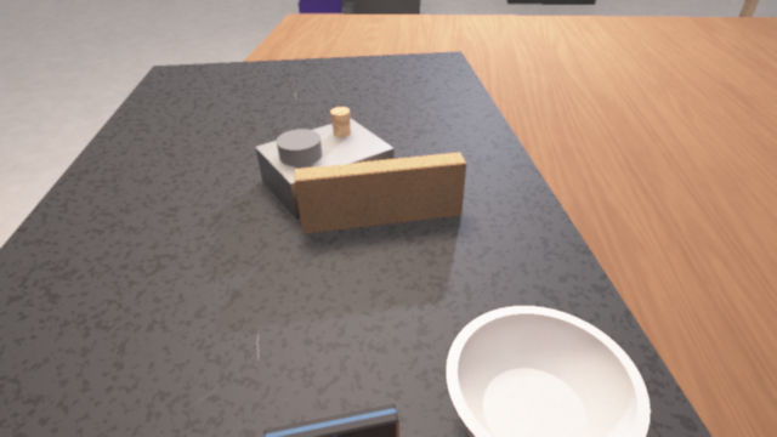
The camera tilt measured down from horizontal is 37°.
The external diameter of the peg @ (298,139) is 3 cm.
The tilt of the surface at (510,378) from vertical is 89°.
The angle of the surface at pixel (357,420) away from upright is 89°.
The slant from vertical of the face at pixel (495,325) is 15°.
